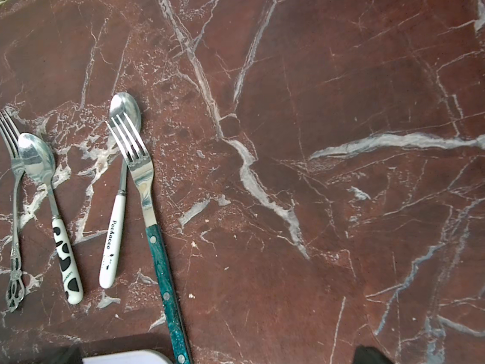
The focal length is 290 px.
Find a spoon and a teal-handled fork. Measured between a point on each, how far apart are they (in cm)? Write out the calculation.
Spoon: pixel (34, 150), depth: about 30.4 cm
Teal-handled fork: pixel (123, 129), depth: about 28.0 cm
Offset in the image plane: about 10.2 cm
Depth offset = 30.4 - 28.0 = 2.4 cm
Distance = sqrt(offset in the image plane^2 + depth offset^2) = sqrt(10.2^2 + 2.4^2) = 10.5 cm
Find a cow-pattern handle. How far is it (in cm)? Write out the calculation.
Pixel: (71, 280)
Opposite edges: (57, 217), (76, 304)
Apparent span = sqrt((76 - 57)^2 + (304 - 217)^2) = 89 px
Physical span: about 8.5 cm
Distance from the camera = focal length * physical span / apparent span = 290 * 8.5 / 89 = 27.7 cm
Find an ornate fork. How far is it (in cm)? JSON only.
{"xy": [14, 296], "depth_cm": 30.0}
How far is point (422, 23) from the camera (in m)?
0.225
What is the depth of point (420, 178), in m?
0.207
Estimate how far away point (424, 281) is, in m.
0.195
